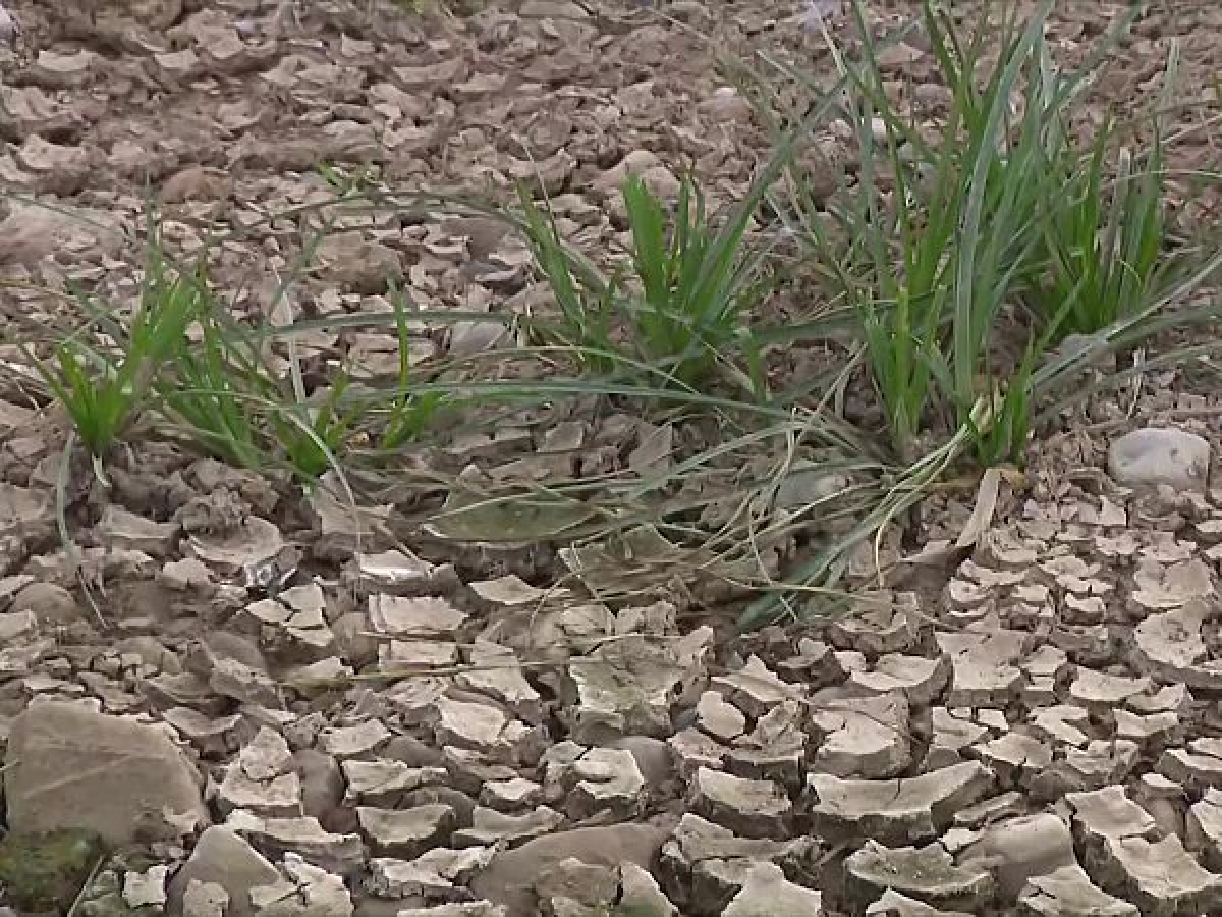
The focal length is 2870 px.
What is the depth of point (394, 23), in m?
2.230
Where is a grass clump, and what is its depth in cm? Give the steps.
Pixel: (658, 292)
Edges: (534, 259), (750, 314)
Apparent span = √((750 - 534)² + (314 - 259)²) = 223 px
Real span ≈ 14.0 cm
Distance from the camera = focal length × real span / apparent span = 2870 × 14.0 / 223 = 180.2 cm
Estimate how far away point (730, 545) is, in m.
1.699
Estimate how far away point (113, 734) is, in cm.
151.1
